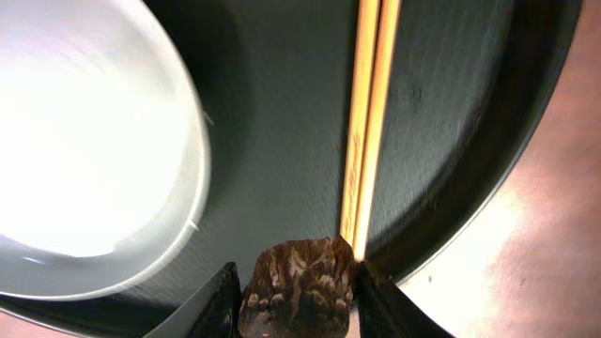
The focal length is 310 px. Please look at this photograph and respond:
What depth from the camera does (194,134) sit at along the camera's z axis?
6.01 inches

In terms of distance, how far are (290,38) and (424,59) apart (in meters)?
0.07

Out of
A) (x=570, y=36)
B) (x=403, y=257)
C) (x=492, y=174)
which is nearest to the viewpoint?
(x=570, y=36)

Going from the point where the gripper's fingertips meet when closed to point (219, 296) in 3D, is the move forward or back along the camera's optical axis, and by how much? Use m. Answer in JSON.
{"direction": "back", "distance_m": 0.023}

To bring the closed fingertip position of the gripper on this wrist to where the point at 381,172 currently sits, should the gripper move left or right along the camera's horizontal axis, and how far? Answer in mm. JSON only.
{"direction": "right", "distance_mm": 45}

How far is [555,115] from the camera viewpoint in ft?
0.52

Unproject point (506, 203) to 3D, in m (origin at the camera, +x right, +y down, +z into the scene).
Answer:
(0.122, 0.020, 0.179)

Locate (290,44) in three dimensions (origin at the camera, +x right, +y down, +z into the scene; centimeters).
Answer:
(-0.5, -5.8, 14.1)

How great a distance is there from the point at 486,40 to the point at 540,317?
202 mm

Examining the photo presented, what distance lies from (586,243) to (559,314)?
0.199 ft

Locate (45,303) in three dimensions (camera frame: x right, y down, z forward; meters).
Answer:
(-0.160, 0.084, 0.188)

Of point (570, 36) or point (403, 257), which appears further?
point (403, 257)

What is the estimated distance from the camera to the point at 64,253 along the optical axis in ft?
0.58

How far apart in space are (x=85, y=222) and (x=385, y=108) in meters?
0.17

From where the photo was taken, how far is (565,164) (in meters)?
0.17

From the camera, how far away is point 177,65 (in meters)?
0.14

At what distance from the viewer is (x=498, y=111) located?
0.491 ft

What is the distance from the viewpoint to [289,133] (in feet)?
0.52

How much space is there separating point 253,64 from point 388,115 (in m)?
0.07

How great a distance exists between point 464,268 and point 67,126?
0.24 m

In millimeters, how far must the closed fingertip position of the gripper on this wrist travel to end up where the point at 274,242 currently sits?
90

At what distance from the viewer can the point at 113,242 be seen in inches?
6.90

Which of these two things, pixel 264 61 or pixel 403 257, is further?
pixel 403 257

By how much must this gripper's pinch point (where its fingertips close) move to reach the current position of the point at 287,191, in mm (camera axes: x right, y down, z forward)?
(-7, -22, 76)

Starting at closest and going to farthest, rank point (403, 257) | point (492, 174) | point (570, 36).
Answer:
point (570, 36)
point (492, 174)
point (403, 257)

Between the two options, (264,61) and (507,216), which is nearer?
(264,61)

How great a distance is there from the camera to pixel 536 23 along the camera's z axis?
0.13 meters
